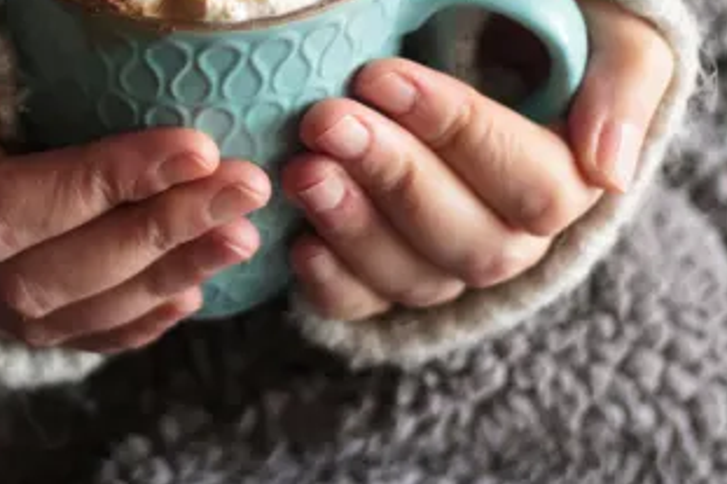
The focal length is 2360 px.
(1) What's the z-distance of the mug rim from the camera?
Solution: 43.2 centimeters
